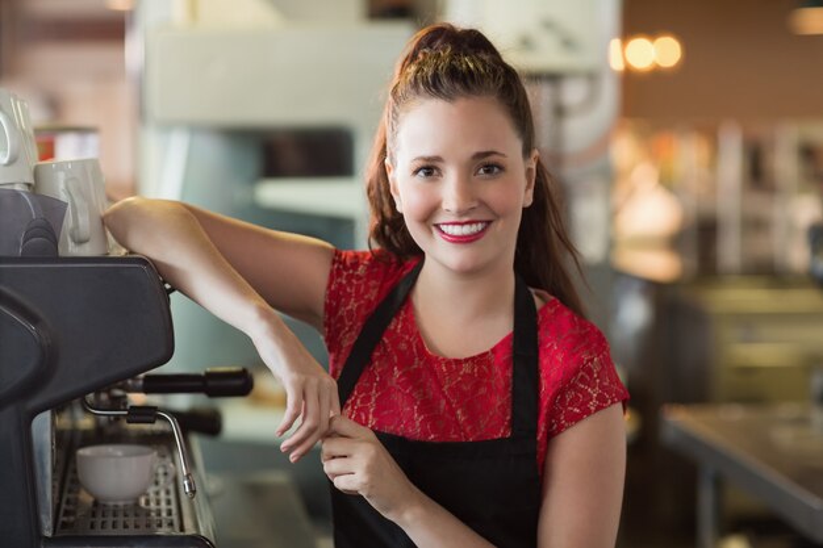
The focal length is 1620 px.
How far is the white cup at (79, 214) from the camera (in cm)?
152.5
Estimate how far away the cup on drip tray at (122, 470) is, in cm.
167.6
